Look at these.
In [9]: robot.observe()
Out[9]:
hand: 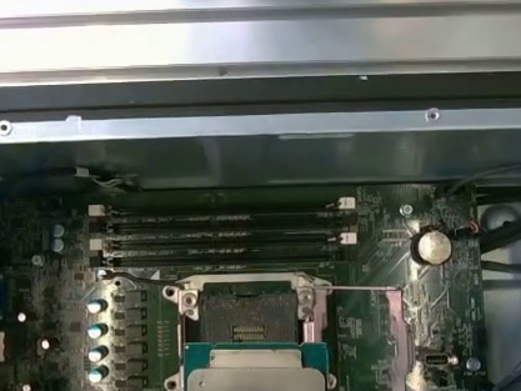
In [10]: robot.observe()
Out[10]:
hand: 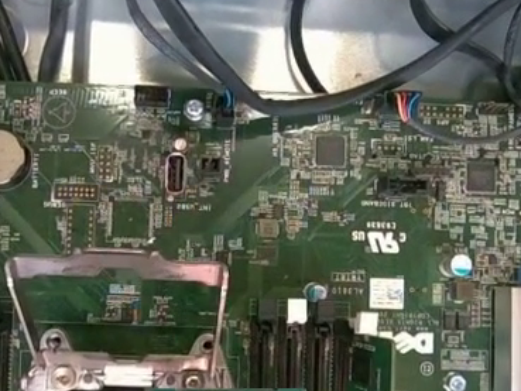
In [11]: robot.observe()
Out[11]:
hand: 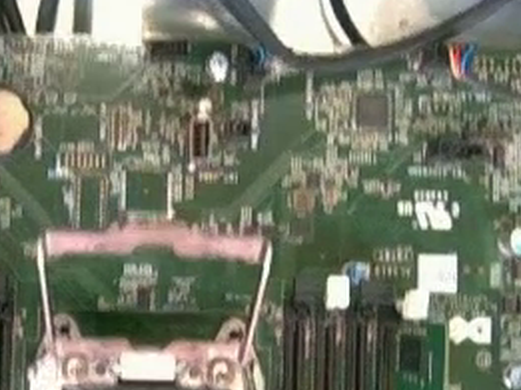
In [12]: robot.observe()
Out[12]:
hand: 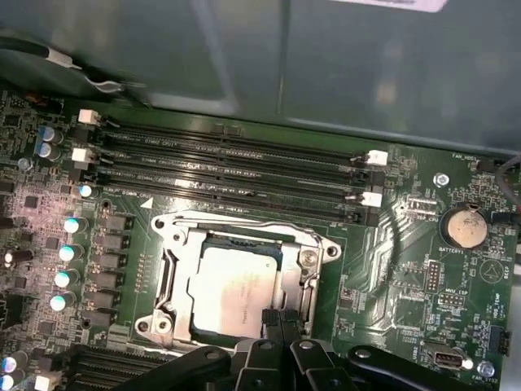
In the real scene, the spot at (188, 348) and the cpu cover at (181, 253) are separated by 2 inches, point to point.
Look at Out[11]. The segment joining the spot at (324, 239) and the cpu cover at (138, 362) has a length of 3 inches.
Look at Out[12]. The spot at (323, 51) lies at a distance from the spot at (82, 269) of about 6 inches.
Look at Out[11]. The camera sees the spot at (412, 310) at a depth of 10 inches.
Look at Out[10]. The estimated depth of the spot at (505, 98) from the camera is 10 inches.
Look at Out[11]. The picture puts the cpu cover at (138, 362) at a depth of 10 inches.
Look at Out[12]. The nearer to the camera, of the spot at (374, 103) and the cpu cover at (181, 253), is the spot at (374, 103).
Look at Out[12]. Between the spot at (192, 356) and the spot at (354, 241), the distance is 4 inches.
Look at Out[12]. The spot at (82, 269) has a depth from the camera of 7 inches.
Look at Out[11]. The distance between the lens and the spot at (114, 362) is 10 inches.
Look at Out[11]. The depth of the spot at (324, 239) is 10 inches.
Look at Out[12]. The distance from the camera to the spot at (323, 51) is 4 inches.
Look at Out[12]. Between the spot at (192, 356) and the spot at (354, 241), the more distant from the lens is the spot at (354, 241).
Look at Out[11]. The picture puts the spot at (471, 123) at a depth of 11 inches.
